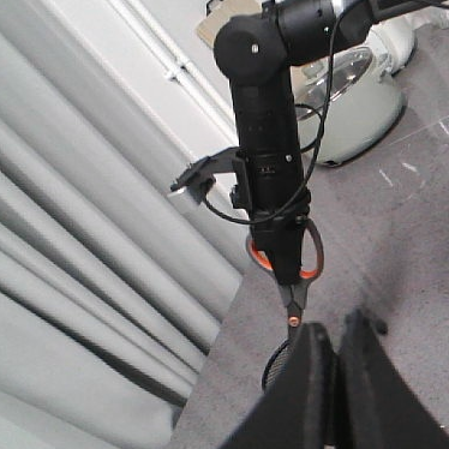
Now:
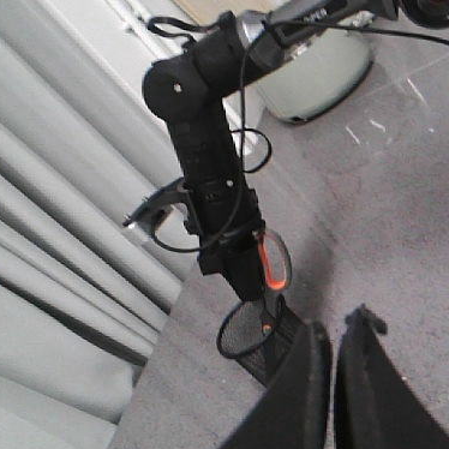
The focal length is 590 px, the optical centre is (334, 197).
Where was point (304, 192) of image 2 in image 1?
[339, 235]
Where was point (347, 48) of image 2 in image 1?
[380, 93]
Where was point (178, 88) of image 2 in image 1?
moved
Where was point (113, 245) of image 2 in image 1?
[154, 286]
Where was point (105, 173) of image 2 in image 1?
[148, 216]
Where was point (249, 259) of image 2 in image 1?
moved
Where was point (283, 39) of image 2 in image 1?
moved
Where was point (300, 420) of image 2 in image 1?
on the gripper
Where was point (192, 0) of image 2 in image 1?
hidden
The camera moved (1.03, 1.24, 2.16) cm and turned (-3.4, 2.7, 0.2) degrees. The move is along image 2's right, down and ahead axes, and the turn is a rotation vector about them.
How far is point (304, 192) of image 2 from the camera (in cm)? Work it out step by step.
Match in image 1: (339, 235)
Lens distortion: small
Corrected for the turn = (339, 235) rotated by (3.4, -2.7, -0.2) degrees = (311, 200)
Shift in y = 200 − 192 = 8 px, too small to triangulate
Depth by eye ≈ 98.1 cm
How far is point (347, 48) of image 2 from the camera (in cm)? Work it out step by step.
Match in image 1: (380, 93)
Lens distortion: small
Corrected for the turn = (380, 93) rotated by (3.4, -2.7, -0.2) degrees = (352, 57)
Shift in y = 57 − 48 = 9 px, too small to triangulate
Depth by eye ≈ 114.8 cm
